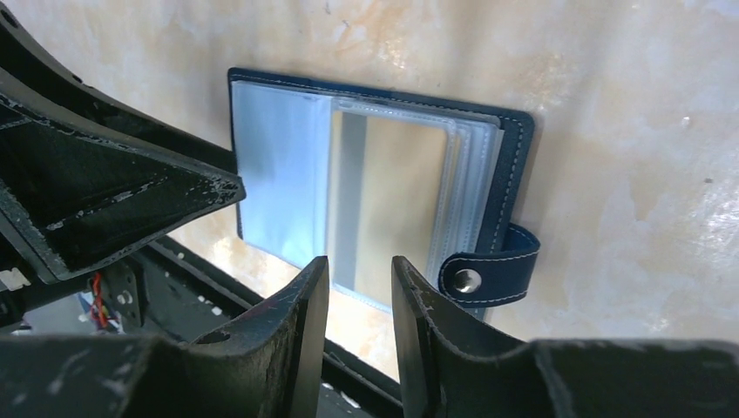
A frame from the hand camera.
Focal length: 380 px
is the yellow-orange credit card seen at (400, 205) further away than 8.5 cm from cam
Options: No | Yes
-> Yes
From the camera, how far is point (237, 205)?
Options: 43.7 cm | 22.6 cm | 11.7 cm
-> 22.6 cm
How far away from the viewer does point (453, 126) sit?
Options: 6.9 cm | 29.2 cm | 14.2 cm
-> 14.2 cm
